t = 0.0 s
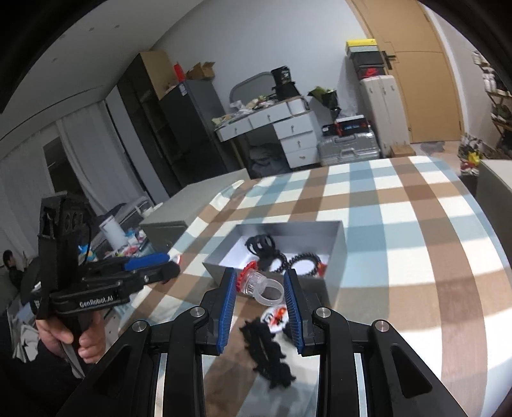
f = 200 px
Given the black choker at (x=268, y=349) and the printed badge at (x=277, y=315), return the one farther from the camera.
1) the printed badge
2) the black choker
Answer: 1) the printed badge
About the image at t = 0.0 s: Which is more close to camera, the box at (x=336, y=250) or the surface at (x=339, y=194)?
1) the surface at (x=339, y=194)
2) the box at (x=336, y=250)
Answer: 2) the box at (x=336, y=250)
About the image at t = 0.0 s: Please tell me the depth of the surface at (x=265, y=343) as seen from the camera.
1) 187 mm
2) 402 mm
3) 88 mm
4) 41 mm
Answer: 1) 187 mm
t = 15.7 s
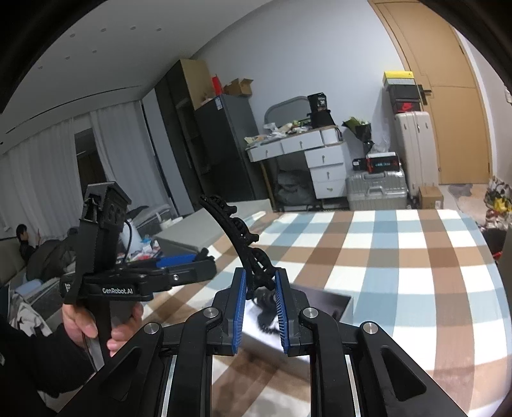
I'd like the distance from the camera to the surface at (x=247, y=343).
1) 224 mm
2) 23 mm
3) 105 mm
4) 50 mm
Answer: 1) 224 mm
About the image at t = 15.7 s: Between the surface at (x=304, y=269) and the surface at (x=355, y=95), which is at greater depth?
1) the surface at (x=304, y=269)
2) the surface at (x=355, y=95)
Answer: 2) the surface at (x=355, y=95)
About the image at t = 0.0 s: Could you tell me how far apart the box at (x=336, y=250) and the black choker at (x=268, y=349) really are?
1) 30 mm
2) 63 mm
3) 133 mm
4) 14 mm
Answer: 3) 133 mm
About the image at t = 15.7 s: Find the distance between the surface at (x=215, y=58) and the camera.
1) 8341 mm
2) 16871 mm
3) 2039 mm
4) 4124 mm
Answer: 3) 2039 mm
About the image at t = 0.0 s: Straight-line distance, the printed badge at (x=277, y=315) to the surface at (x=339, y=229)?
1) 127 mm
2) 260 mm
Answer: 1) 127 mm
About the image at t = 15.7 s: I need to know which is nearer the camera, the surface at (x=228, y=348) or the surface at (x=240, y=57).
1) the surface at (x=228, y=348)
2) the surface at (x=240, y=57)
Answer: 1) the surface at (x=228, y=348)
